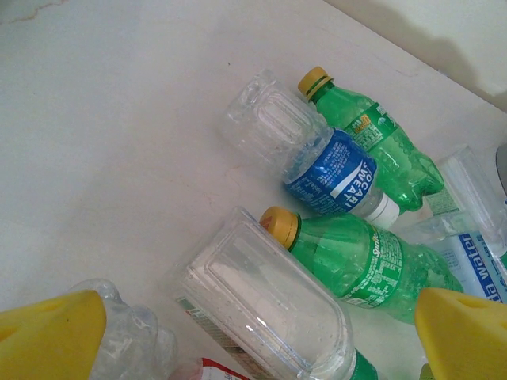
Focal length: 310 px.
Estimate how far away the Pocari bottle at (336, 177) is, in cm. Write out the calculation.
Real size ≈ 15.9 cm
Endpoints: (237, 96), (392, 223)
Size in the image = √((392 - 237)² + (223 - 96)²) = 200 px
Distance = focal length · real size / size in the image = 310 · 15.9 / 200 = 24.6 cm
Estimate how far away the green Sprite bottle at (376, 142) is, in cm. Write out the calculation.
Real size ≈ 15.5 cm
Endpoints: (310, 71), (425, 195)
Size in the image = √((425 - 310)² + (195 - 71)²) = 169 px
Distance = focal length · real size / size in the image = 310 · 15.5 / 169 = 28.4 cm
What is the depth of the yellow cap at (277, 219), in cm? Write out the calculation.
Real size ≈ 2.7 cm
Endpoints: (266, 209), (296, 236)
Size in the image = √((296 - 266)² + (236 - 209)²) = 40 px
Distance = focal length · real size / size in the image = 310 · 2.7 / 40 = 20.9 cm
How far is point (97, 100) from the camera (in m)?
0.225
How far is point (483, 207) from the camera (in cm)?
29.8
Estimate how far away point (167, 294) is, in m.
0.192
